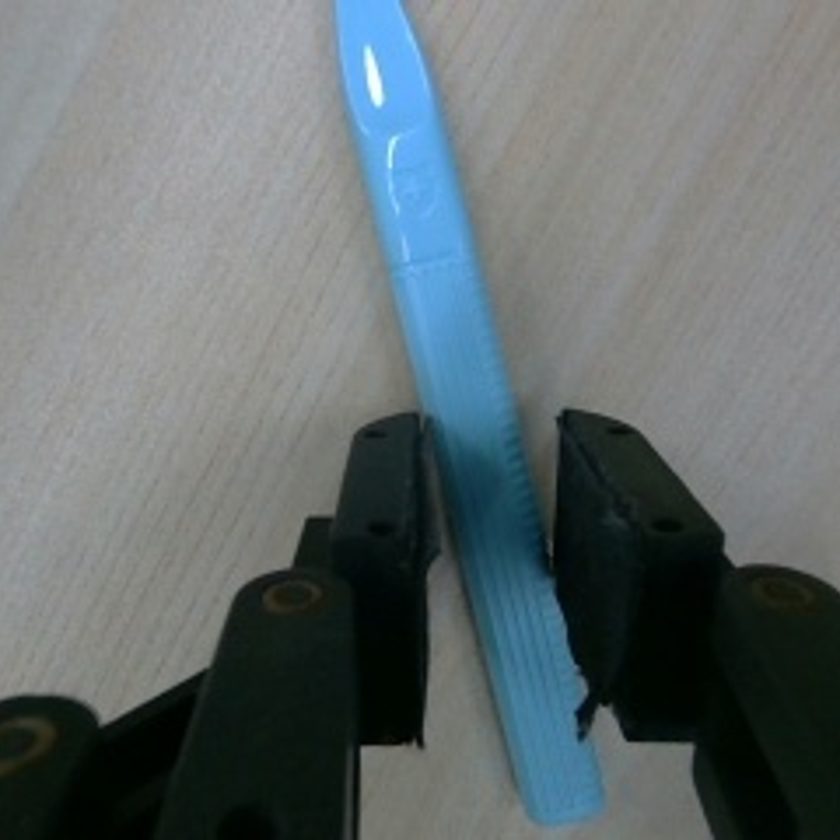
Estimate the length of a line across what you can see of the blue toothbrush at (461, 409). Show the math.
True size ≈ 1.1 cm
Edges: (431, 417), (509, 398)
Size in the image = √((509 - 431)² + (417 - 398)²) = 80 px
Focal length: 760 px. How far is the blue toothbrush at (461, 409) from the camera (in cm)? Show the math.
Distance = focal length × true size / size in the image = 760 × 1.1 / 80 = 10.5 cm
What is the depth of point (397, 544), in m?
0.07
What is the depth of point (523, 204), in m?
0.11
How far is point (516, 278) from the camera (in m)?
0.11
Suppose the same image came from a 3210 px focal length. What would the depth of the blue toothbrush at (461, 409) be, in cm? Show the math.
Distance = focal length × true size / size in the image = 3210 × 1.1 / 80 = 44.1 cm
